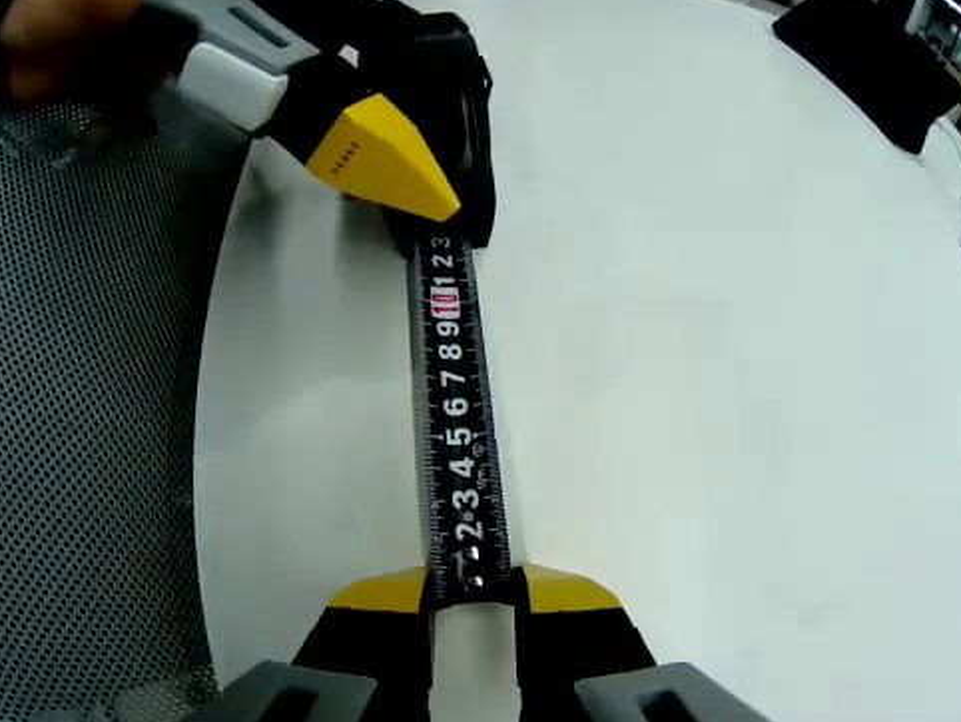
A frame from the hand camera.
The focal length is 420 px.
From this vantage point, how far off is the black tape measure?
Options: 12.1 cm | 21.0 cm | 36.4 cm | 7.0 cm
12.1 cm

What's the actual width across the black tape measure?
2.3 cm

